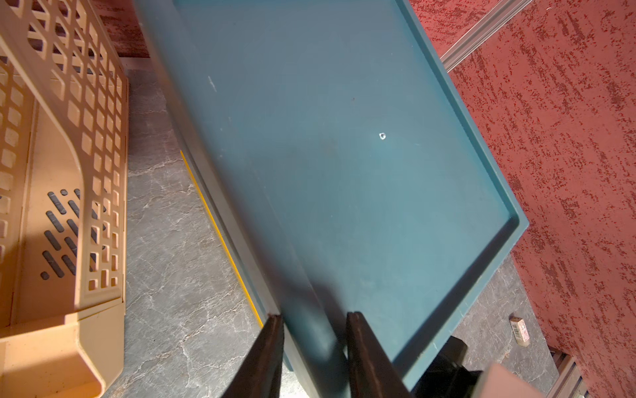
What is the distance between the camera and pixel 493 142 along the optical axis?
1.856 ft

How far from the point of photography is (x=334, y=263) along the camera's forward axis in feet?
0.34

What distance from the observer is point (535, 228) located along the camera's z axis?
527 mm

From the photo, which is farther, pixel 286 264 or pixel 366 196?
pixel 366 196

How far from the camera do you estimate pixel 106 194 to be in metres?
0.21

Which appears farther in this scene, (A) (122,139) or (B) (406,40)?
(A) (122,139)

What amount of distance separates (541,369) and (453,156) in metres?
0.61

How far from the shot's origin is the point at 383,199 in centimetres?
12.4

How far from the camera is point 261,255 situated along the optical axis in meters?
0.09

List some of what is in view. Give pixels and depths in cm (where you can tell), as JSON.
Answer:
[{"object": "tan slotted file organizer", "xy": [69, 155]}, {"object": "small labelled block", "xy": [519, 331], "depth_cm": 45.4}]

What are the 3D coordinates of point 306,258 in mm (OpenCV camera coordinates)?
(-4, 25, 98)

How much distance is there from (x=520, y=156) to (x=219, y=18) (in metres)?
0.67

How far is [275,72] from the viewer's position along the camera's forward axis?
11.5cm

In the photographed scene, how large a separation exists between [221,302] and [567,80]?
2.346ft

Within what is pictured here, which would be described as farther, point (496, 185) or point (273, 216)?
point (496, 185)

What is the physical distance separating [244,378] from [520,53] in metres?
0.72

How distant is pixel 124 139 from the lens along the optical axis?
266 millimetres

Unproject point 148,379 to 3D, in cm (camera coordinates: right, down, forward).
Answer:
(-17.4, 17.7, 23.1)
